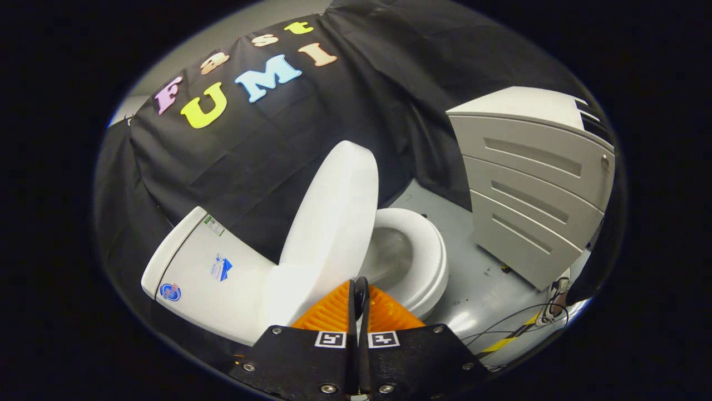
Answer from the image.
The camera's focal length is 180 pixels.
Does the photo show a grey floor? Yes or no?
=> Yes.
